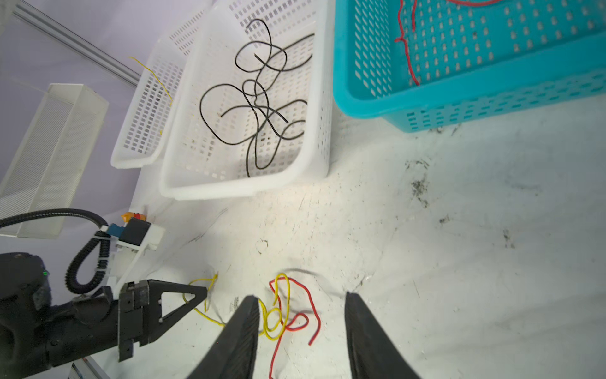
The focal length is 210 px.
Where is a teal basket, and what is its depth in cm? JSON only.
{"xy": [529, 69], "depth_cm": 10.9}
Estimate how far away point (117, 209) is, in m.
0.644
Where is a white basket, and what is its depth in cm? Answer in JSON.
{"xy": [146, 127], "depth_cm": 53.7}
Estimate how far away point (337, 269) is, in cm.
23.8
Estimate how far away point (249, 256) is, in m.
0.315
